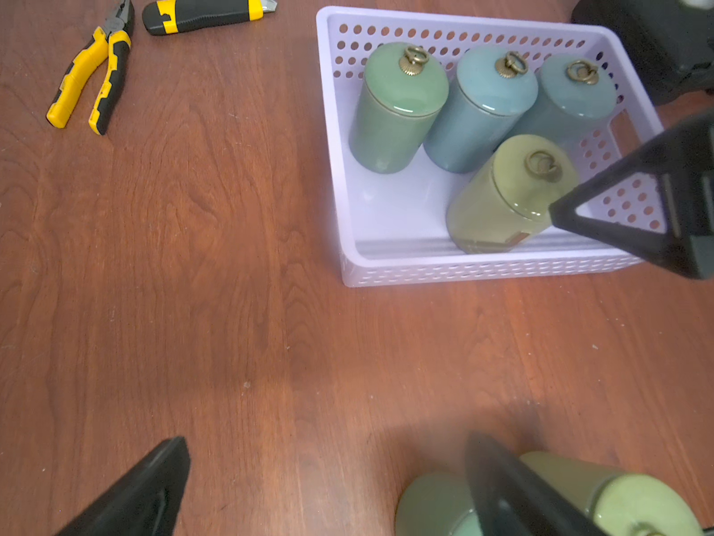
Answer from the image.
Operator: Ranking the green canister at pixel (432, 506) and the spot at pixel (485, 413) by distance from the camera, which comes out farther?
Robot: spot at pixel (485, 413)
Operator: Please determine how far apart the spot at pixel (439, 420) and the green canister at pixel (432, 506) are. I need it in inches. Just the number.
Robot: 3.0
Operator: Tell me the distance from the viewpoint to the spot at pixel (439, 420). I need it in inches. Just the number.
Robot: 10.9
